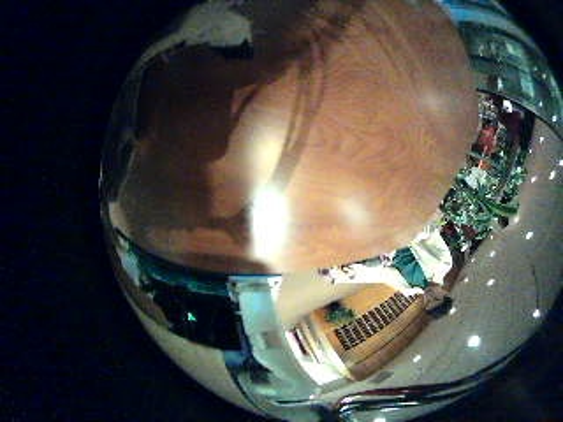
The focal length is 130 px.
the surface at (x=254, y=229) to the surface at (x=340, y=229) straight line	11.7 centimetres.
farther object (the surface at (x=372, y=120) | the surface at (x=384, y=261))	The surface at (x=384, y=261).
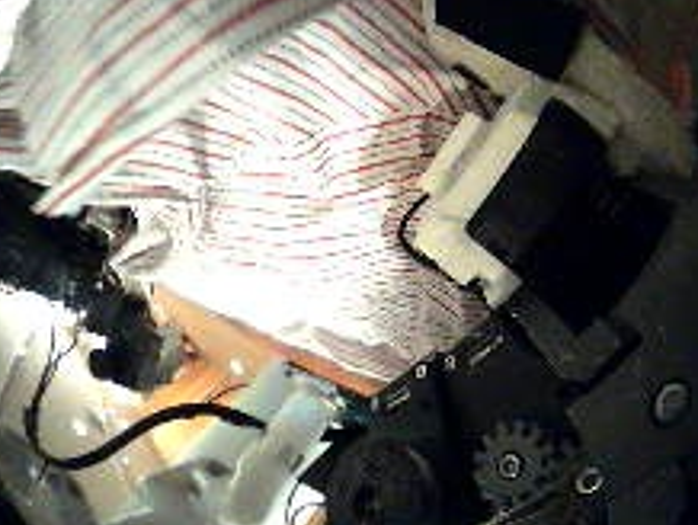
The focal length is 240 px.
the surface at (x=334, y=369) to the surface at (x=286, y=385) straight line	93.1 centimetres.
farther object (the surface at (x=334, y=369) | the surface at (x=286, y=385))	The surface at (x=286, y=385).
